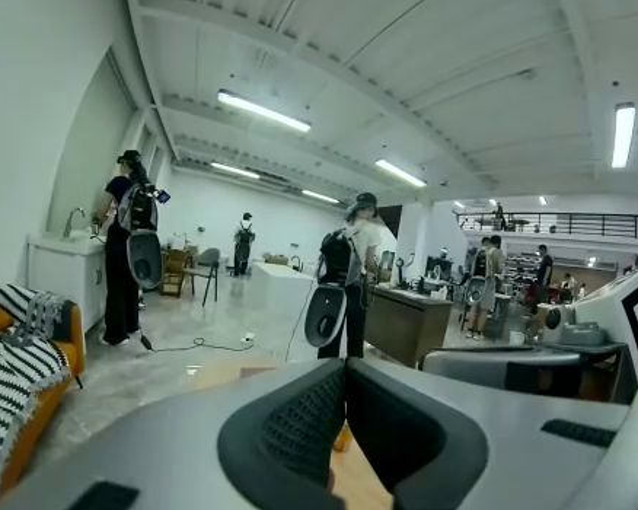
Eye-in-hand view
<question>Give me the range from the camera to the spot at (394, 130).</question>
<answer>Approx. 283.9 centimetres</answer>
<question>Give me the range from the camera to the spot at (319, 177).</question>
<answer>Approx. 519.8 centimetres</answer>
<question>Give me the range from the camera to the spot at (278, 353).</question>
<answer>Approx. 217.7 centimetres</answer>
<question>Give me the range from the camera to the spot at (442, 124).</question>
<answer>Approx. 241.3 centimetres</answer>
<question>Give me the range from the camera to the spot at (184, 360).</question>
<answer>Approx. 165.0 centimetres</answer>
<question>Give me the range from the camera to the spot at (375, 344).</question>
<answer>Approx. 228.3 centimetres</answer>
